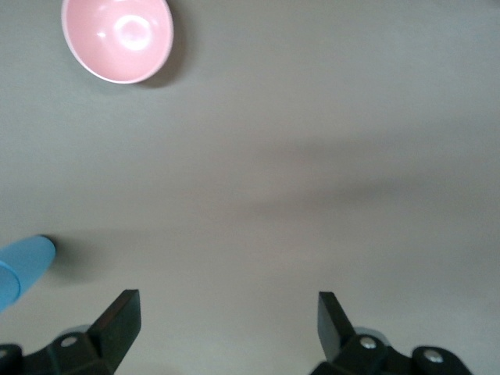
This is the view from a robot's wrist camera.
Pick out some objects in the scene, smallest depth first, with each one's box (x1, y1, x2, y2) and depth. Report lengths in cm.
1. pink bowl: [62, 0, 173, 84]; 42.9 cm
2. blue cup: [0, 236, 55, 312]; 43.9 cm

